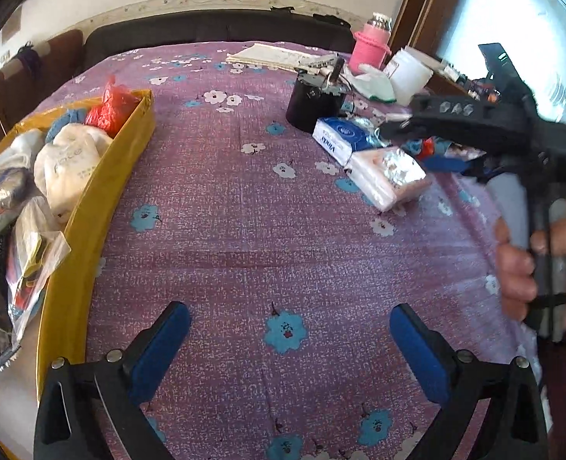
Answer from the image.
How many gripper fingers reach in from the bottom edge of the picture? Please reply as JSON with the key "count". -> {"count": 2}
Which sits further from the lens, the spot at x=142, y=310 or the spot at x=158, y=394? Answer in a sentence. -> Of the spot at x=158, y=394 and the spot at x=142, y=310, the more remote from the camera is the spot at x=142, y=310.
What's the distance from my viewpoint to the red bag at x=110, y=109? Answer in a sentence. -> The camera sees the red bag at x=110, y=109 at a depth of 142 millimetres.
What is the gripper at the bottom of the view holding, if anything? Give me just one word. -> Nothing
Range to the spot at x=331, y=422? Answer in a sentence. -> The distance between the lens and the spot at x=331, y=422 is 88 millimetres.
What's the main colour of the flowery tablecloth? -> Dusky purple
